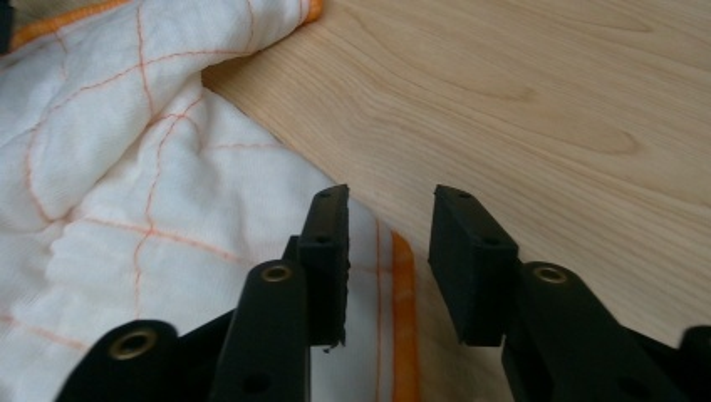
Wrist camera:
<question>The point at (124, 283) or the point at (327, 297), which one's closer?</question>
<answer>point at (327, 297)</answer>
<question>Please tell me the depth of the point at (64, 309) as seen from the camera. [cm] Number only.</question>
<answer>11.7</answer>
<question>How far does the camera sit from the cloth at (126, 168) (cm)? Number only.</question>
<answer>12.7</answer>
